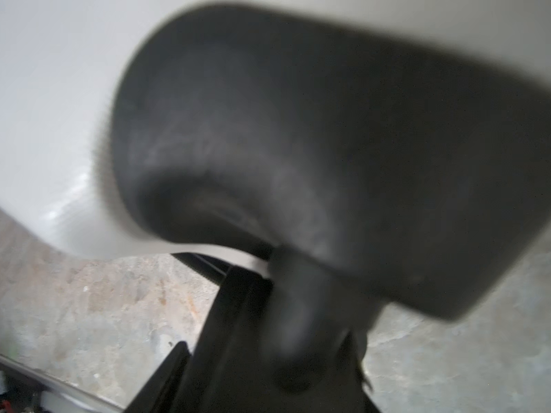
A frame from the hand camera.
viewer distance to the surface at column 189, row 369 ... 2.2 inches
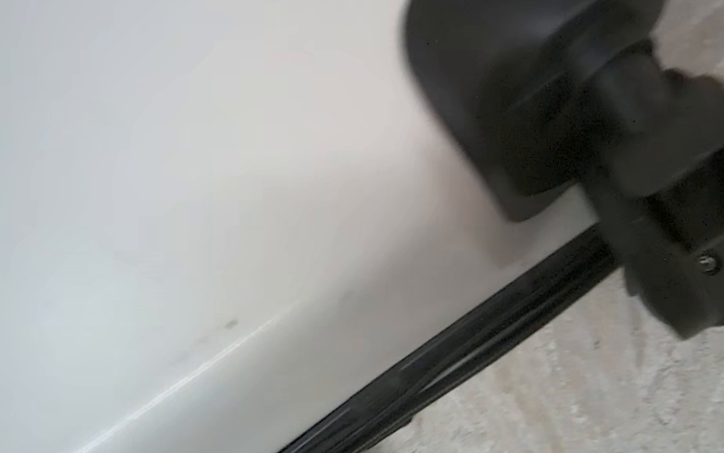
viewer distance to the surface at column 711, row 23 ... 11.0 inches
